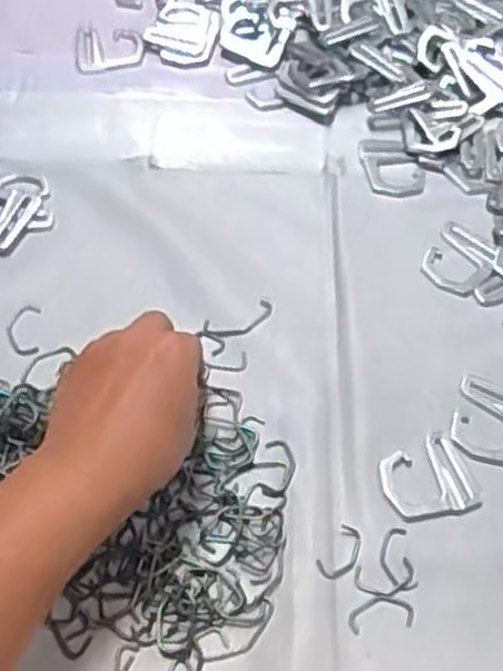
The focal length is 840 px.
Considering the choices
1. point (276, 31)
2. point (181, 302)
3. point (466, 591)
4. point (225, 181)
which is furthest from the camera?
point (276, 31)

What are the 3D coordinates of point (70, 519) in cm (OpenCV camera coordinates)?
(-7.9, 8.1, 37.2)

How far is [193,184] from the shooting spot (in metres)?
0.581

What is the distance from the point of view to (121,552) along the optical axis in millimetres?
445

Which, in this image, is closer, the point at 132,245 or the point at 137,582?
the point at 137,582

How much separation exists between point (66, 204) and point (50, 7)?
19.9 centimetres

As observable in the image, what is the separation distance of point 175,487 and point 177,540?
0.030 metres

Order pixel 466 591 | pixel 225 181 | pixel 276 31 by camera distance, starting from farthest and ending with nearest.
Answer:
1. pixel 276 31
2. pixel 225 181
3. pixel 466 591

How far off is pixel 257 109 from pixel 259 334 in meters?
0.196

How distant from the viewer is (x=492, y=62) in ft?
2.065

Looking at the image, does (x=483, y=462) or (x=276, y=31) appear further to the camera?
(x=276, y=31)

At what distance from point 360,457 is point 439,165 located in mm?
234

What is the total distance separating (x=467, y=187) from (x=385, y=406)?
0.610 feet

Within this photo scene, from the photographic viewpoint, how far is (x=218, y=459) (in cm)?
47.3

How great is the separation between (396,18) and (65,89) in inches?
10.09

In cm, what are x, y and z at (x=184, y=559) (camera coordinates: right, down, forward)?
(-3.5, 11.8, 44.2)

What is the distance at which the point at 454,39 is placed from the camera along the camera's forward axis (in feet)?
2.096

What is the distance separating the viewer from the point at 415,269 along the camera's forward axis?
0.543 meters

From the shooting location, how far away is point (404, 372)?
0.504 metres

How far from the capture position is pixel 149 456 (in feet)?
1.307

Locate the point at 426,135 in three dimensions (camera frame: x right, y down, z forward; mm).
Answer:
(125, -143, 595)

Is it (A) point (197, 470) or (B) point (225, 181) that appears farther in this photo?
(B) point (225, 181)

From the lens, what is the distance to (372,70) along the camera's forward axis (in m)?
0.620
